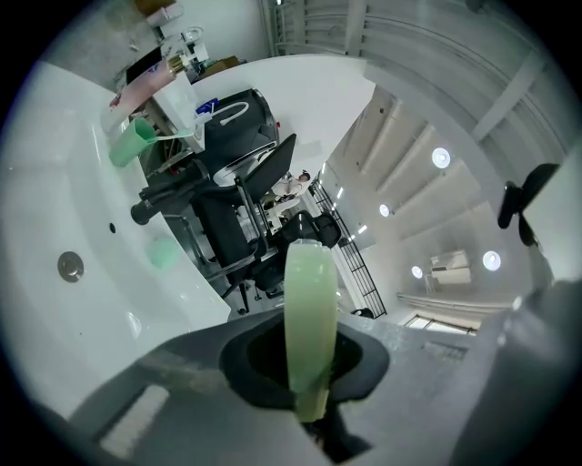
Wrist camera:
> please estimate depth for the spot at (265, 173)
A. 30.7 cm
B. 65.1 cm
B
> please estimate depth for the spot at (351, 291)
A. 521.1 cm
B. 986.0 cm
A
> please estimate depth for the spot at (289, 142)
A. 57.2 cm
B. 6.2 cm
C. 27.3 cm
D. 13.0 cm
A
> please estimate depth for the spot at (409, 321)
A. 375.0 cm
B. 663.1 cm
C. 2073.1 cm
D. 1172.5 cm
A
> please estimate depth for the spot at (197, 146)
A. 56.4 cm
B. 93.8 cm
A
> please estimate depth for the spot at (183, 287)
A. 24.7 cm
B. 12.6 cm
A
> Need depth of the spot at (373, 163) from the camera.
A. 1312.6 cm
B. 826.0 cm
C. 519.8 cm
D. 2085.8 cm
C
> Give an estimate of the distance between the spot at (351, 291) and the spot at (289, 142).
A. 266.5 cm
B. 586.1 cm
B
